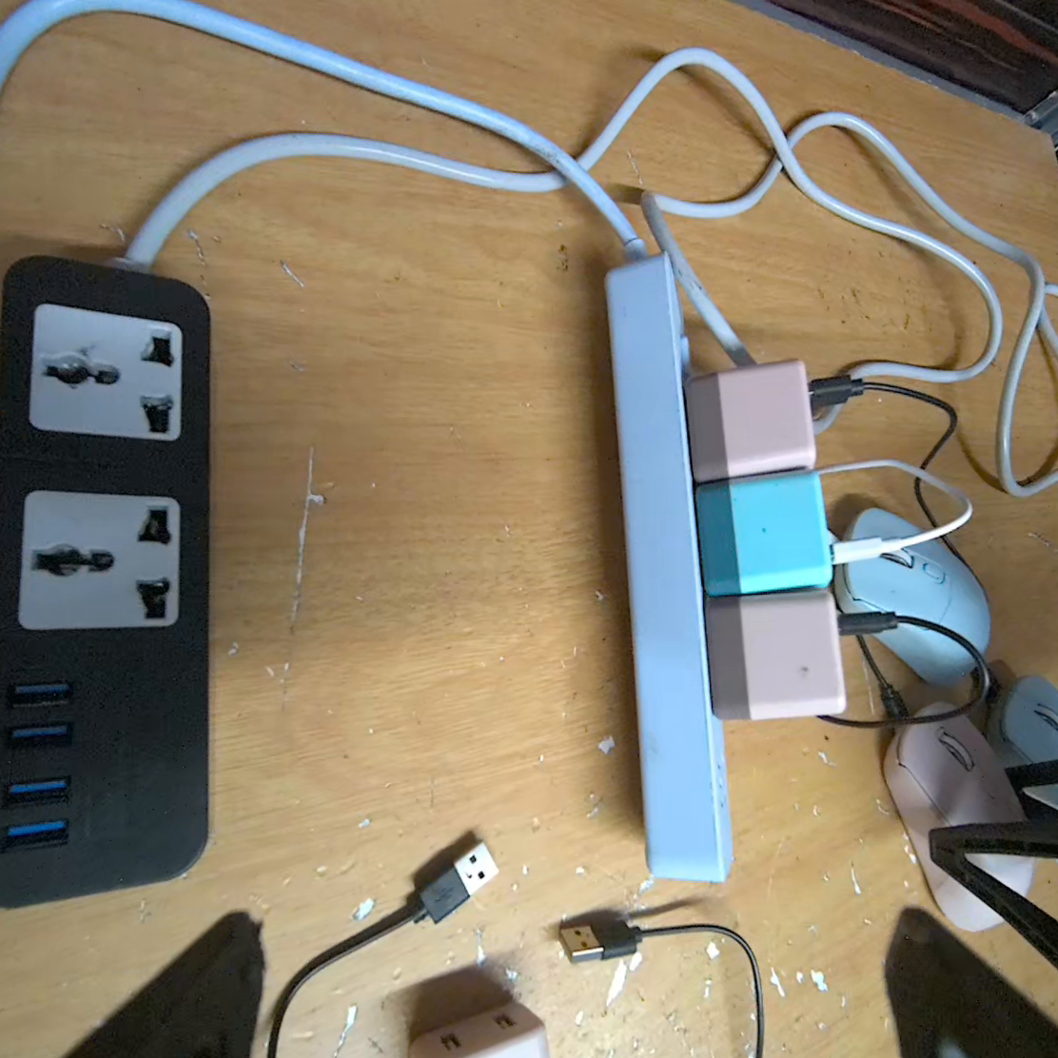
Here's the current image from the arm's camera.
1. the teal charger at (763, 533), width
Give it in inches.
Around 1.7 in, I'd say.
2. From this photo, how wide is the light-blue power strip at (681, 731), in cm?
About 2.5 cm.
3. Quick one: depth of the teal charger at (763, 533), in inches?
9.0 in, roughly.
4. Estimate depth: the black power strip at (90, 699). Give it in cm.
The black power strip at (90, 699) sits about 15.8 cm away.
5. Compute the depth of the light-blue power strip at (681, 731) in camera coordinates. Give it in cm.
The camera is 22.2 cm from the light-blue power strip at (681, 731).
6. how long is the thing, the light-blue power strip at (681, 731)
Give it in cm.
Roughly 21.9 cm at its longest.
